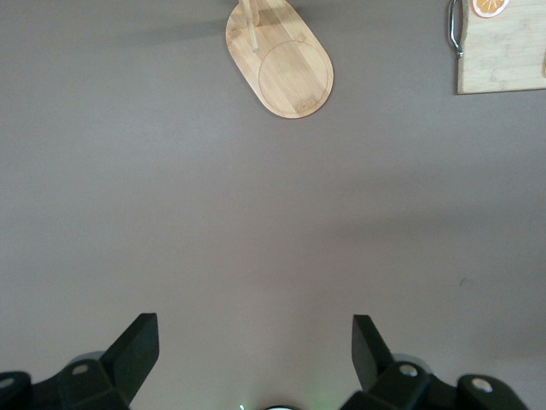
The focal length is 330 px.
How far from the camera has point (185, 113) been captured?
23.36 inches

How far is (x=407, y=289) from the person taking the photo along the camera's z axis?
64.4 centimetres

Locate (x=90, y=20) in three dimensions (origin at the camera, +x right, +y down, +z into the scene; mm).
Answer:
(-321, -327, 569)

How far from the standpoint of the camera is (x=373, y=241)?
2.059 ft

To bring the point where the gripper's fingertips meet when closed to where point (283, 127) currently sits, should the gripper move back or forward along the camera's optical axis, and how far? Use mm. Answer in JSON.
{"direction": "forward", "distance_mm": 429}

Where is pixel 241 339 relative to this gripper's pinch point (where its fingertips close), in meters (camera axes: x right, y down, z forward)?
(-0.060, 0.204, 0.509)

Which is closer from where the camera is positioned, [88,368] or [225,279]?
[88,368]

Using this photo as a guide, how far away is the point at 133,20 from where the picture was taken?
567 mm

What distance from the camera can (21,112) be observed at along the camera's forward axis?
1.971 ft

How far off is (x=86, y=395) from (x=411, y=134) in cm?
60.9

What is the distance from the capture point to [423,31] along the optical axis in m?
0.558

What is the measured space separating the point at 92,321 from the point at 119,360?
669 mm

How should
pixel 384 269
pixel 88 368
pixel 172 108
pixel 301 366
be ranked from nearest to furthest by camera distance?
pixel 88 368 < pixel 172 108 < pixel 384 269 < pixel 301 366

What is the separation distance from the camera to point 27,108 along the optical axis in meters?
0.599

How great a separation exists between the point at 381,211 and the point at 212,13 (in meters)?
0.460

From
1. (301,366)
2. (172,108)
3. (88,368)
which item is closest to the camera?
(88,368)

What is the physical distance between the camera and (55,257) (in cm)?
65.1

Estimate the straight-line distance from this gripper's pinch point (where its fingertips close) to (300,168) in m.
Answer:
0.465

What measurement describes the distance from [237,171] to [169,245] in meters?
0.198

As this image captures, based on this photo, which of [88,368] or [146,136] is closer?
[88,368]

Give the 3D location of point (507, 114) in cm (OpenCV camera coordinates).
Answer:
(40.9, -16.6, 57.9)

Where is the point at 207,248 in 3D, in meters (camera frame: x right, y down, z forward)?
(-0.131, 0.076, 0.639)

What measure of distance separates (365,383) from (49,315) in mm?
755

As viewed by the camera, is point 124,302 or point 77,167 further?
point 124,302

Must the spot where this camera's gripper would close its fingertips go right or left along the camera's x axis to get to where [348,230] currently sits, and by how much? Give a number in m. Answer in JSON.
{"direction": "right", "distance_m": 0.148}

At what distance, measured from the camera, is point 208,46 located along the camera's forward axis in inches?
22.50

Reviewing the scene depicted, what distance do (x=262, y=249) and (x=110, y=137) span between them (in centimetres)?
35.0
